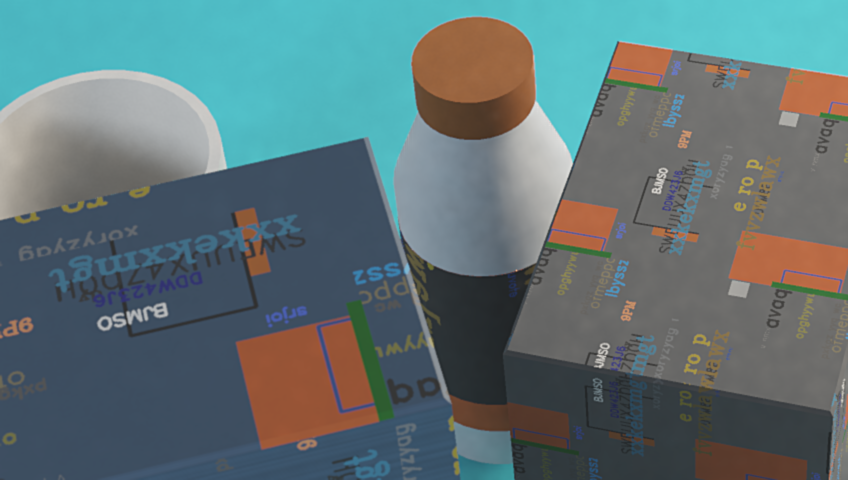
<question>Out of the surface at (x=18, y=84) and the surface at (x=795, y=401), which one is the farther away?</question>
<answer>The surface at (x=18, y=84)</answer>
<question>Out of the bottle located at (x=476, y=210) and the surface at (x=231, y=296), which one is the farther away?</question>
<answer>The bottle located at (x=476, y=210)</answer>
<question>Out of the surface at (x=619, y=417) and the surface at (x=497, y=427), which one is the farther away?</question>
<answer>The surface at (x=497, y=427)</answer>
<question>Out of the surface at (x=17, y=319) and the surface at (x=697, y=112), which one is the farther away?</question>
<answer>The surface at (x=697, y=112)</answer>
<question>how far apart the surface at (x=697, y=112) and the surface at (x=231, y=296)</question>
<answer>221 millimetres</answer>
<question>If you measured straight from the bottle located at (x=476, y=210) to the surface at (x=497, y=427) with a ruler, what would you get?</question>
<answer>85 millimetres</answer>
